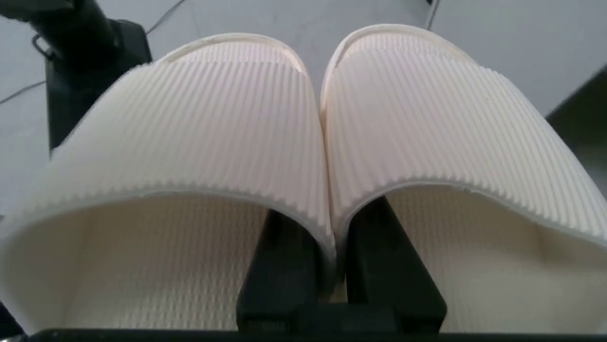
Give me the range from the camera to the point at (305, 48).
80.4 cm
